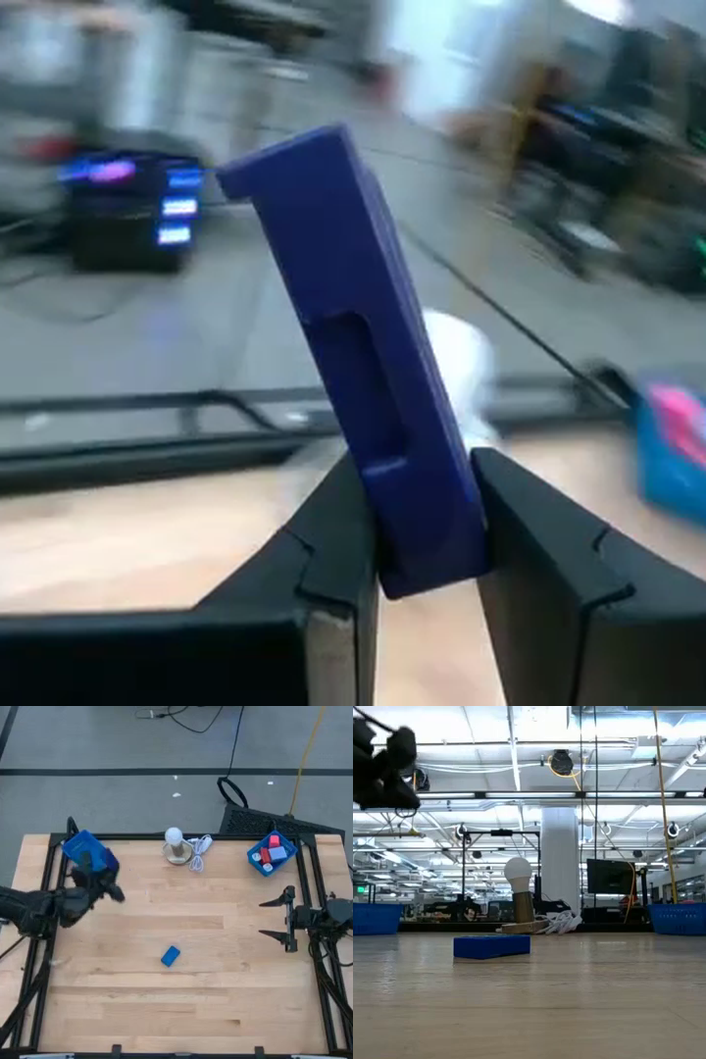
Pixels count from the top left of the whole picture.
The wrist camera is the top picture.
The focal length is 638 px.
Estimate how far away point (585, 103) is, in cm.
399.4
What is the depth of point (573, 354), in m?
2.792
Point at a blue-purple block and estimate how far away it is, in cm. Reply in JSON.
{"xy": [356, 336], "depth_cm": 8.2}
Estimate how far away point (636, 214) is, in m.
4.037
